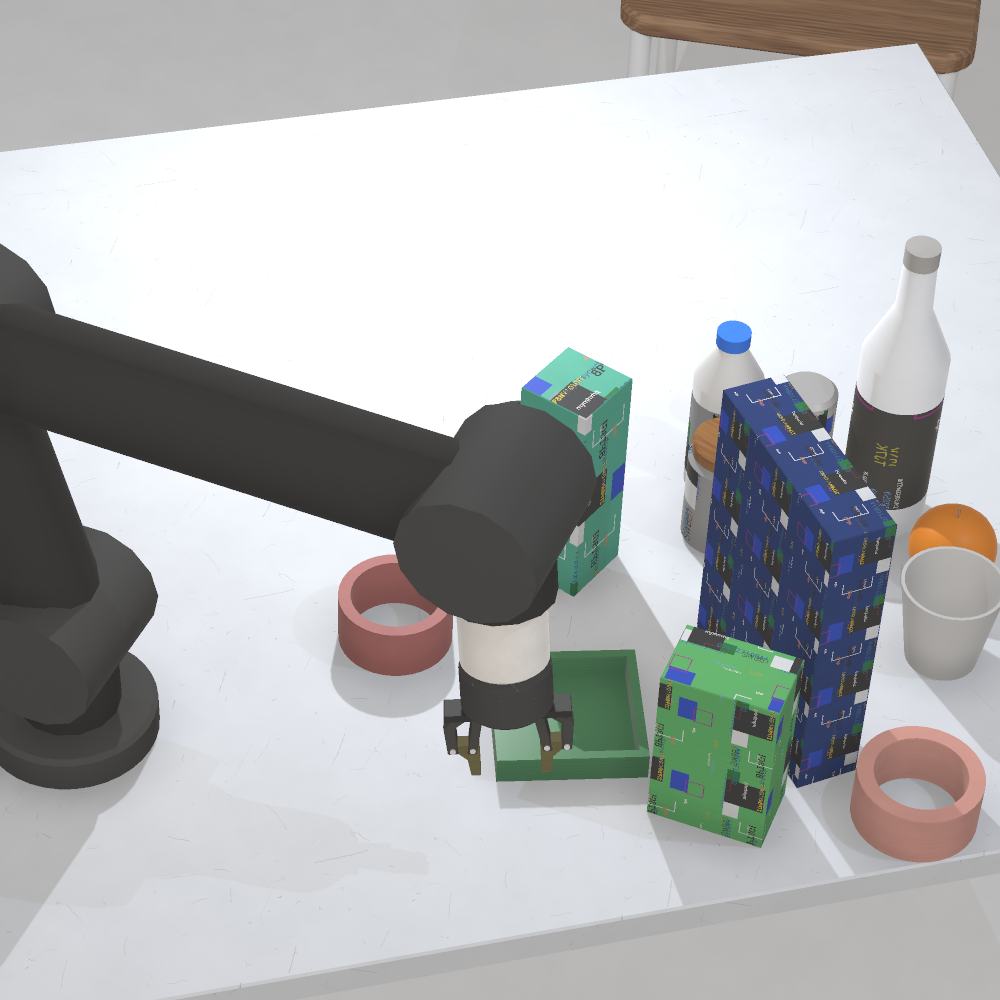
the tray at (597, 723) distance from point (713, 396) - 32 centimeters.
point (161, 699) distance from the cup at (948, 610) - 67 centimeters.
the cup at (948, 610) camera distance - 251 centimeters.
the bottle at (902, 392) distance from lens - 249 centimeters.
